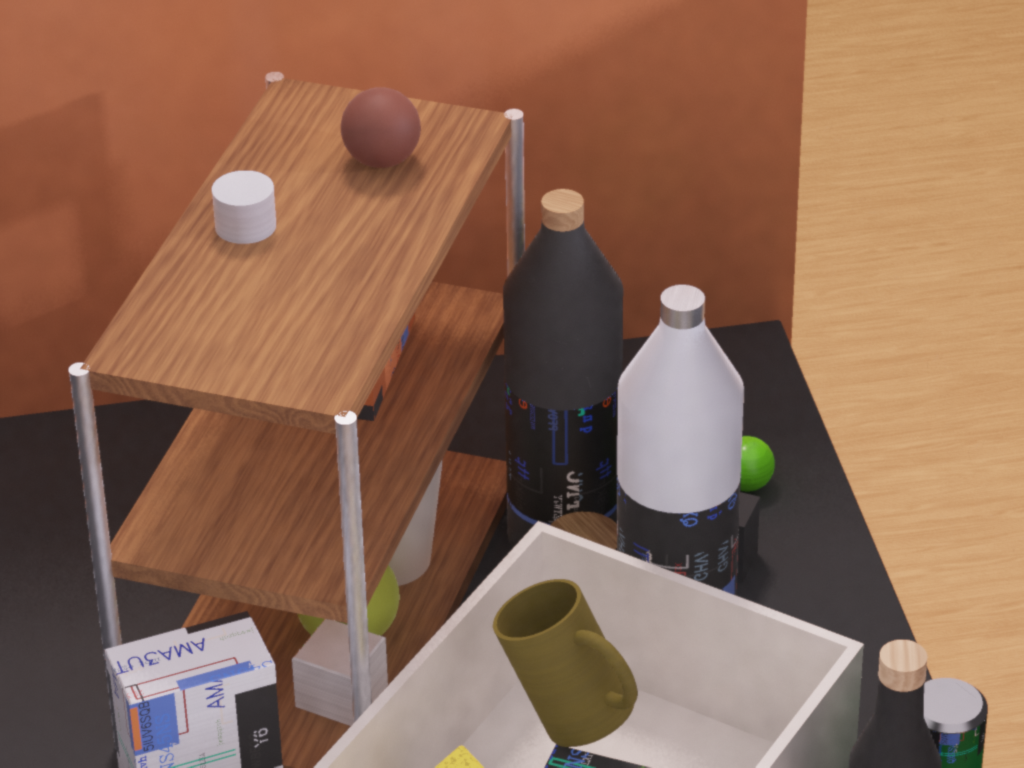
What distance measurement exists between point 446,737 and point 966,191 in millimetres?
2298

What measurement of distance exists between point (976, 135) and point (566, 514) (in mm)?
2229

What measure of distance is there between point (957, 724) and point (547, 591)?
29.4 centimetres

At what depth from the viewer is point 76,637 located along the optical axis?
2475 millimetres

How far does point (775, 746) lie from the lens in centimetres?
220.1

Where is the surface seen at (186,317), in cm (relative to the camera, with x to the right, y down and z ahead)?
(-21.7, -4.4, 221.5)

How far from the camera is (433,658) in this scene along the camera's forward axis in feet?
7.493

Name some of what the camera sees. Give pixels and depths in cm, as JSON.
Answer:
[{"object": "ball", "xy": [380, 127], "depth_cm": 231.2}, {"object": "cube", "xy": [332, 672], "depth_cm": 234.8}]

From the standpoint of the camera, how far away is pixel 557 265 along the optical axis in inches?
93.58

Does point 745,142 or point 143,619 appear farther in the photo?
point 745,142

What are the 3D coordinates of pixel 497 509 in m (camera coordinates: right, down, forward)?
(-0.011, 0.097, 2.561)

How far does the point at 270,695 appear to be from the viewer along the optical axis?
2203 millimetres

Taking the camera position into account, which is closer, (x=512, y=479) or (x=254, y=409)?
(x=254, y=409)

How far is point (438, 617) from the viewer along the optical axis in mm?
2464

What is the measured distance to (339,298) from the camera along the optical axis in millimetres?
2229

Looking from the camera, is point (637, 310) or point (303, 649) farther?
point (637, 310)

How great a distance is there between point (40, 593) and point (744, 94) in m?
0.676

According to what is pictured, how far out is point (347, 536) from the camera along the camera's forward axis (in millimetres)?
2181
